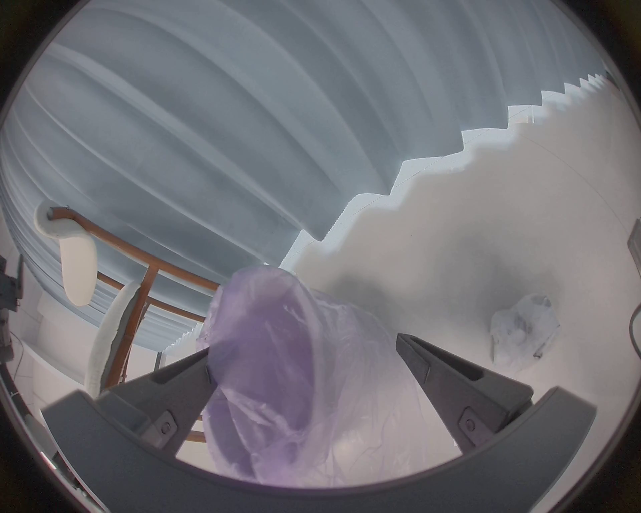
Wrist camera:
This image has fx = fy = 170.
How far off is the surface at [307, 188] from whoever took this picture?
Answer:
418 mm.
what is distance between the surface at [467, 221] and the surface at [381, 188]
Answer:
215 mm.
Give the depth of the surface at [476, 295] relative to the camera.
Answer:
217 mm.
depth from camera for the surface at [446, 250]
Answer:
284 mm.
Straight-line distance, the surface at [362, 202] to the surface at [307, 188]?
Answer:
179 mm.
Estimate the distance from the camera to the surface at [305, 148].
Answer:
379 mm.
Work out how far the surface at [305, 148] is from the surface at [476, 295].
Answer:
465 mm.
